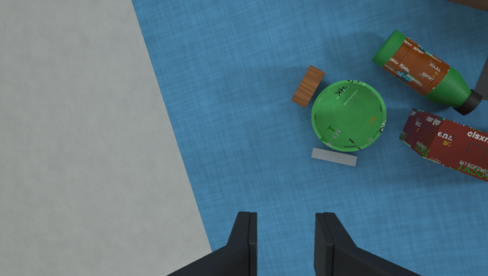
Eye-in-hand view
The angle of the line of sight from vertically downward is 16°.
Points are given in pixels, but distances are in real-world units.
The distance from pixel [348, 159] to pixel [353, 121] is 0.05 m.
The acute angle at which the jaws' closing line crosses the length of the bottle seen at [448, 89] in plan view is 35°.
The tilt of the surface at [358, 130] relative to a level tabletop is 33°.
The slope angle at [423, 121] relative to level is 90°.
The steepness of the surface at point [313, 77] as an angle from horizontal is 0°.
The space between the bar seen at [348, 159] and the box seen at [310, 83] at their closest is 0.06 m.
